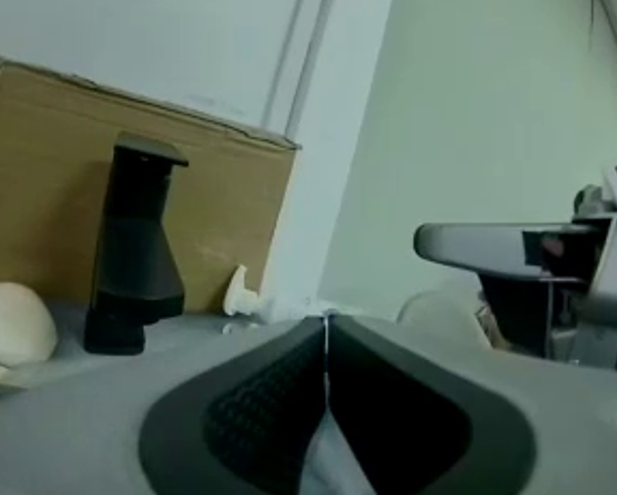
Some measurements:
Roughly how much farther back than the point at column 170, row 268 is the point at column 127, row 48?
roughly 0.089m
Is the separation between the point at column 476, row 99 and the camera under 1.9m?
yes
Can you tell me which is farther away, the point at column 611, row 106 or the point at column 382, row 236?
the point at column 611, row 106
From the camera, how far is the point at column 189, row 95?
roughly 0.301m
